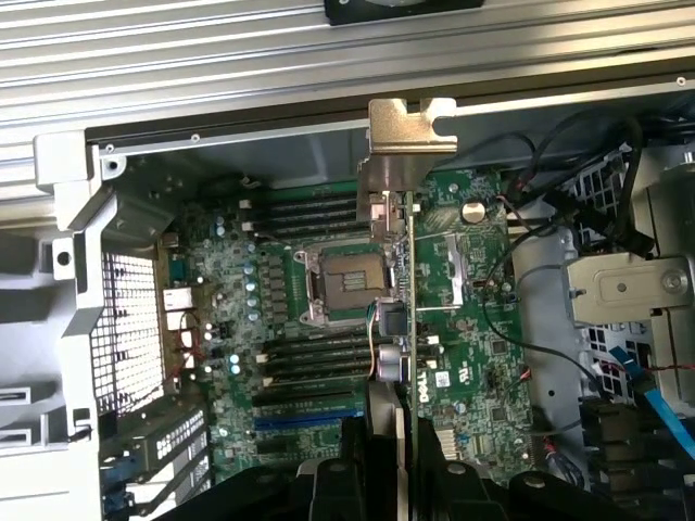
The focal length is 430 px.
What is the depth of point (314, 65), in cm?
42.0
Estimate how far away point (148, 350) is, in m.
0.33
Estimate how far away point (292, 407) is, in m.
0.38
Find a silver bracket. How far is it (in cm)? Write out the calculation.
Position in the image: (611, 288)
Opposite edges: (625, 253), (633, 320)
Span in the image = √((633 − 625)² + (320 − 253)²) = 67 px
Real span ≈ 4.7 cm
Distance = focal length × real span / span in the image = 430 × 4.7 / 67 = 30.2 cm
